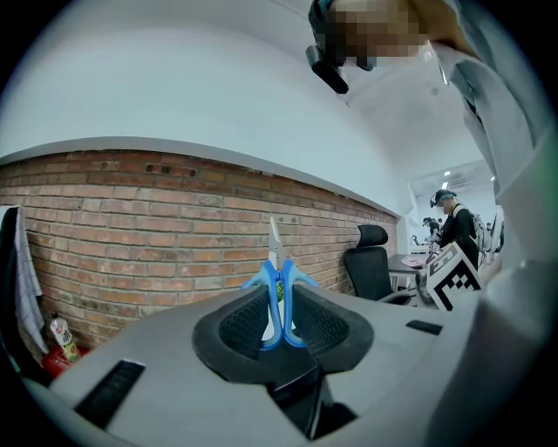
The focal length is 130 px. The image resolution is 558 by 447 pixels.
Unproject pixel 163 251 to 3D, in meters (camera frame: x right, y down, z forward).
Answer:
(-0.472, 0.119, 0.419)

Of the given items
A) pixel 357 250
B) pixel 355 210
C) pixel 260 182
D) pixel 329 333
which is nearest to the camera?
pixel 329 333

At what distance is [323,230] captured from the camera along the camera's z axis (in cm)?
91.1

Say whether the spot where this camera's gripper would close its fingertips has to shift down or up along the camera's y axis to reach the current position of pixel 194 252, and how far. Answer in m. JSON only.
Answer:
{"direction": "down", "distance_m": 0.077}

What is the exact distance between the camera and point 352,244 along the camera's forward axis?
110.9cm

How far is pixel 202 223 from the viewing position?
518mm

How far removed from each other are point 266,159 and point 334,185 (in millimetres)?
514

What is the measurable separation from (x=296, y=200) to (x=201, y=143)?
0.587 m

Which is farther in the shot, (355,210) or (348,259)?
(355,210)

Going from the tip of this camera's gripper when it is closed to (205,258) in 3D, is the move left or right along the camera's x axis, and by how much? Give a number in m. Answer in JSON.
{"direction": "left", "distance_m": 0.330}

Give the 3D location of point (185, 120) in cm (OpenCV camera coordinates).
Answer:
(-37.4, -39.1, 37.1)

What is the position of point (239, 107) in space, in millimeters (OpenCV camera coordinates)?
(-199, -539, 496)

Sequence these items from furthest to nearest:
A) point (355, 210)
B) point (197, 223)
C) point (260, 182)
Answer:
point (355, 210), point (260, 182), point (197, 223)

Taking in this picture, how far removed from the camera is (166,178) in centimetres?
45.4

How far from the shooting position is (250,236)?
0.626m

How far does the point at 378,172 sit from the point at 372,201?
0.603 m

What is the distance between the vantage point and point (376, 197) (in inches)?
48.78

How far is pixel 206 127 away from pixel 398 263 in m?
2.161

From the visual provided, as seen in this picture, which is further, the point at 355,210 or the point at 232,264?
the point at 355,210

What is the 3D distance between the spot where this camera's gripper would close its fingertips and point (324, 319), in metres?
0.046

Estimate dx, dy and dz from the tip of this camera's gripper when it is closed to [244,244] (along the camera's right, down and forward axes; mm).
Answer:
(-181, 54, 494)

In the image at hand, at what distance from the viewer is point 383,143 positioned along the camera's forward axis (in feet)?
6.746

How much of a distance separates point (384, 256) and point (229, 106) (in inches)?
62.40

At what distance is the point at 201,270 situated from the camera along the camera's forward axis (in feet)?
1.602

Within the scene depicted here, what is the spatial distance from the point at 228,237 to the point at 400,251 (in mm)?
3071

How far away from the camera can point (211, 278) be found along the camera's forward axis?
19.77 inches

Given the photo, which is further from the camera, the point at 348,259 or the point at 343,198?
the point at 343,198
